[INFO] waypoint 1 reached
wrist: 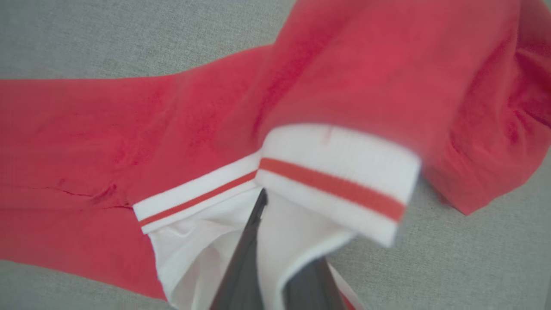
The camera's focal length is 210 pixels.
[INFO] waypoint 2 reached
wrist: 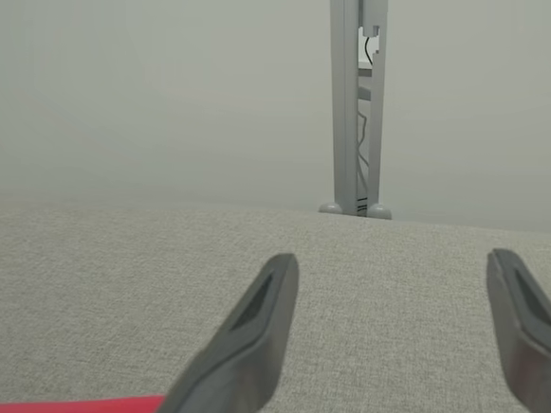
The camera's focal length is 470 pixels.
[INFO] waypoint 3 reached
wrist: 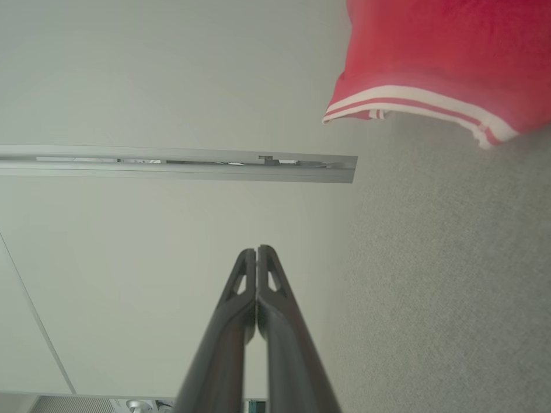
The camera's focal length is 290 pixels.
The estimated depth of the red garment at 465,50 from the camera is 16.4 centimeters.
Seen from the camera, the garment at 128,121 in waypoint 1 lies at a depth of 15.8 centimeters.
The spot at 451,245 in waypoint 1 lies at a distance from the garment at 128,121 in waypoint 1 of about 26.4 centimeters.
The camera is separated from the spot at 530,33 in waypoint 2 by 52.0 centimeters.
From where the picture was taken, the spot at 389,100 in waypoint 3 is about 20.0 centimeters away.
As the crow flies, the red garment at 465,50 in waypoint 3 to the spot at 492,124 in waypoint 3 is 4.7 centimeters.
